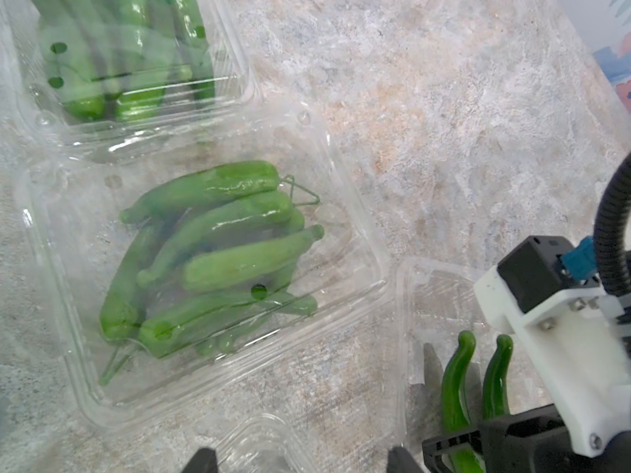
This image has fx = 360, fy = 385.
If the hand sits mid-frame, which side of it, left or right, has less room to spare because of the container seen at (76,192)?
left

Turning the image 90 degrees counterclockwise, in which half would the container seen at (76,192) land, bottom or top?
bottom

Viewed in portrait after an anticlockwise quarter-turn, does the curved green pepper seen at (216,185) lie toward the top or bottom?
bottom

